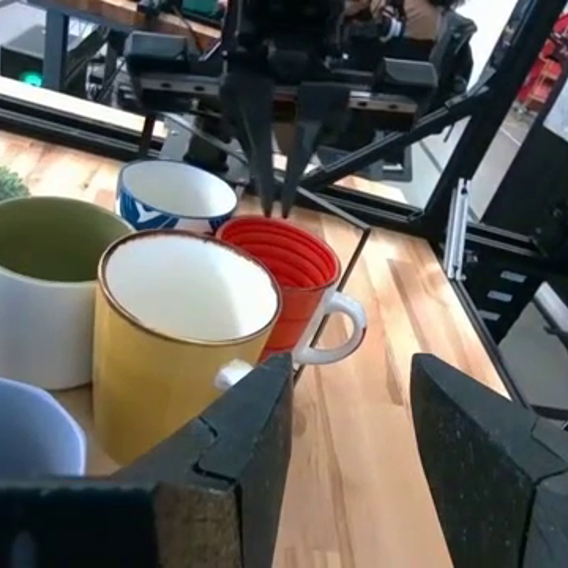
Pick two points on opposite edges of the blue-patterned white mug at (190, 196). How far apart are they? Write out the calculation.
Physical size: about 8.2 cm
Edges: (117, 193), (236, 199)
Apparent size = sqrt((236 - 117)^2 + (199 - 193)^2) = 119 px
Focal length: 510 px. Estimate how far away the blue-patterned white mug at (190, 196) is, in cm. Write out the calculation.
Distance = focal length * physical size / apparent size = 510 * 8.2 / 119 = 35.1 cm
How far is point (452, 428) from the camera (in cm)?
8.2
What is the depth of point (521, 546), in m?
0.063
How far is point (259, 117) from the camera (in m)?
0.296
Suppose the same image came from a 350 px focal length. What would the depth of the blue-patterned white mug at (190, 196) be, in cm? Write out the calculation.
Distance = focal length * physical size / apparent size = 350 * 8.2 / 119 = 24.1 cm
